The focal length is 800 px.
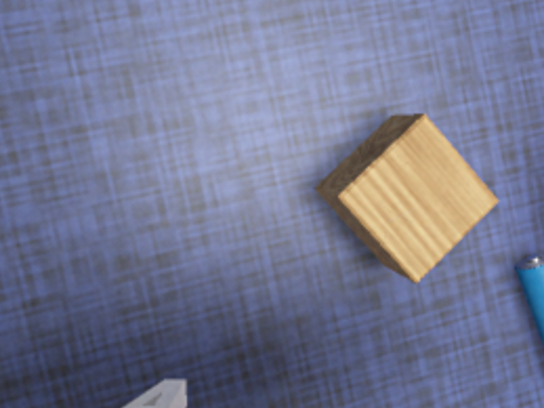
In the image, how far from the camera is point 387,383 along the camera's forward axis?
273 millimetres

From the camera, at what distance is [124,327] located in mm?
259

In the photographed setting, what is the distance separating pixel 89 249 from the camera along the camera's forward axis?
25.5cm

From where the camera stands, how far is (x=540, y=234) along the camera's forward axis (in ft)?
0.909

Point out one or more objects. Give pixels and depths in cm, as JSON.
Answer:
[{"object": "cube", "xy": [408, 194], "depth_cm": 23.1}]

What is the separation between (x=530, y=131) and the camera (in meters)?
0.273
